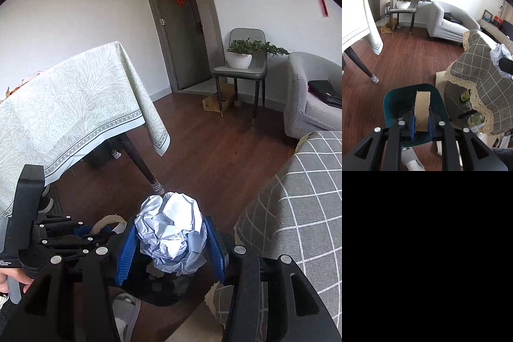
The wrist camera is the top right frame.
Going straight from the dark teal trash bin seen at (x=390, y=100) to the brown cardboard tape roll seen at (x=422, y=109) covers 26 centimetres.
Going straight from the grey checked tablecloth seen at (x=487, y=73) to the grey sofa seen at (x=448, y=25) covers 93 centimetres.
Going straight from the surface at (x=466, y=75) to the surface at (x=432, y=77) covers 47 centimetres.
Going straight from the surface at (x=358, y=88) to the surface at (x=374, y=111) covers 27 centimetres.
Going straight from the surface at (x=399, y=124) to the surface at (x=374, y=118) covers 54 centimetres.
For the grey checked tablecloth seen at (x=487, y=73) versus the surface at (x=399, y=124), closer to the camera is the surface at (x=399, y=124).
